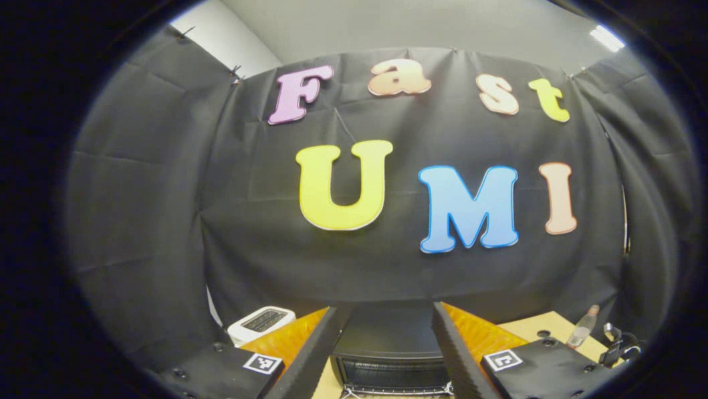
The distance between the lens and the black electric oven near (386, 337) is 15.1 in.
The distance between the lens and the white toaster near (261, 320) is 19.2 in.
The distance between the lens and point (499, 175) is 24.3 in.
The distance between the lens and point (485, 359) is 2.0 in.
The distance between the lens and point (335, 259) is 27.6 in.
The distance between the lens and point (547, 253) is 20.9 in.
